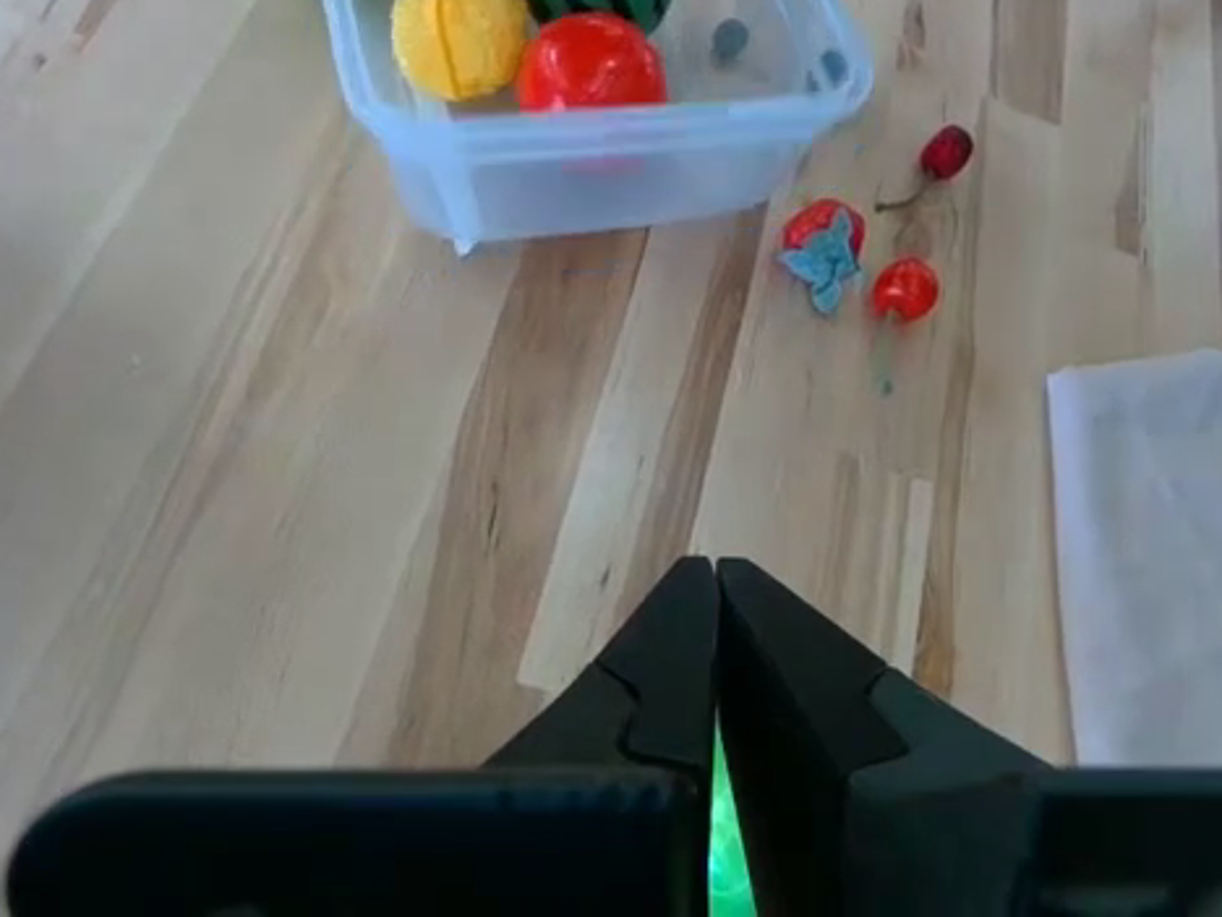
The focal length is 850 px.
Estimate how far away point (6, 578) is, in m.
0.24
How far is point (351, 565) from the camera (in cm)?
26.3
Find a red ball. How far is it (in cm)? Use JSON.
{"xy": [588, 56], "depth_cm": 29.6}
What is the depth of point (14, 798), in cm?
22.3
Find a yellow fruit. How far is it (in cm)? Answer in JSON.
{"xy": [445, 64], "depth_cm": 30.5}
